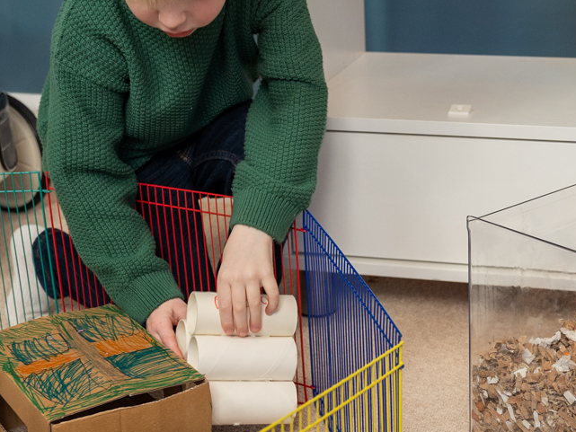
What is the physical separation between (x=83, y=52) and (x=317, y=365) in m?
0.46

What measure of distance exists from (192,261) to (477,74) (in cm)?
58

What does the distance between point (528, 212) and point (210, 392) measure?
395 mm

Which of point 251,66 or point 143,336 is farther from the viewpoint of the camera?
point 251,66

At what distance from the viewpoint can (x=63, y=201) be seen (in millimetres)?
1147

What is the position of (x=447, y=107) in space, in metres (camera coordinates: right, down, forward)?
(0.22, -0.15, 1.34)

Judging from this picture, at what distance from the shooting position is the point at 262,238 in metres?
1.09

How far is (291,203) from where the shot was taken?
1135 mm

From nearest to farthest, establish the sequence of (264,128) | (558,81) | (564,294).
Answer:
(564,294) < (264,128) < (558,81)

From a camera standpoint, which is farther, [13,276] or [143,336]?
[13,276]

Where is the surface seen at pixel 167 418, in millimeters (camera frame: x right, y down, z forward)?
(-119, 202, 962)

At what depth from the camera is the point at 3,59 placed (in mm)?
2022

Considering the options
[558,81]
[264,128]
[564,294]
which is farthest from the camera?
[558,81]

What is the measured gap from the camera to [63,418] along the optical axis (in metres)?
0.92

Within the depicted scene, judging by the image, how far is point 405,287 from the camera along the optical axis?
4.87ft

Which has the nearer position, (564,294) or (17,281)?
(564,294)

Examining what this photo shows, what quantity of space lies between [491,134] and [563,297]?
33 cm

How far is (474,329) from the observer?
3.44ft

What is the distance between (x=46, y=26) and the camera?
6.47 ft

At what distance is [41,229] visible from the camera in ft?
4.66

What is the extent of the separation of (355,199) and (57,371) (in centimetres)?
51

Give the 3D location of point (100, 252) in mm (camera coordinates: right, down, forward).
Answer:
(-216, 43, 1140)

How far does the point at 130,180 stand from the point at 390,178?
359 mm
